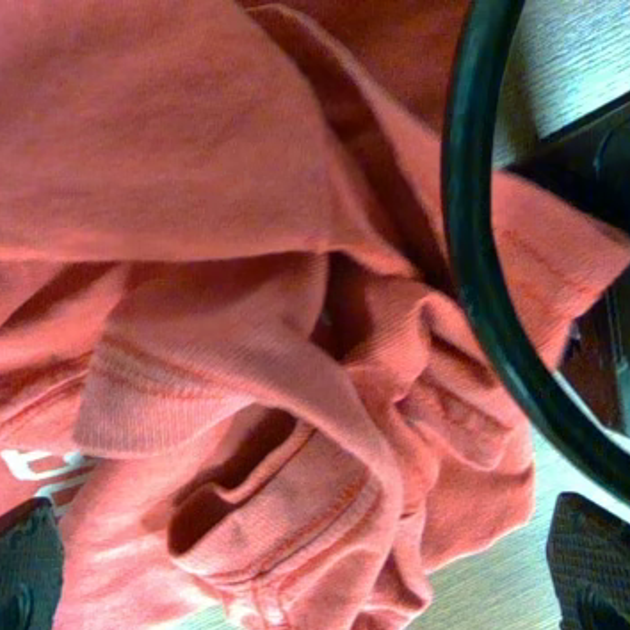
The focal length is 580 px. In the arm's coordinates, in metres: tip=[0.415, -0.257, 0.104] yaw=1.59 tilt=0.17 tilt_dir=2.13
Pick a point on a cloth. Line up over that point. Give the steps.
Cloth: at (203, 399)
Where the gripper would land: (275, 384)
Offset right in the picture ~ -0.017 m
Offset up in the picture ~ -0.004 m
Picture right, in the arm's axes = (cos(yaw), sin(yaw)) = (cos(1.59), sin(1.59)) = (-0.019, 1.000)
Picture up, in the arm's axes = (-sin(yaw), cos(yaw)) = (-1.000, -0.019)
Move = offset right * picture right + offset up * picture up = -0.017 * (-0.019, 1.000) + (-0.004) * (-1.000, -0.019) = (0.004, -0.017) m
Goal = tip + move = (0.415, -0.257) + (0.004, -0.017) = (0.419, -0.274) m
Distance to move = sqrt(0.004**2 + (-0.017)**2) = 0.017 m
Already lined up (within 0.02 m)? 0.017 < 0.02, so yes
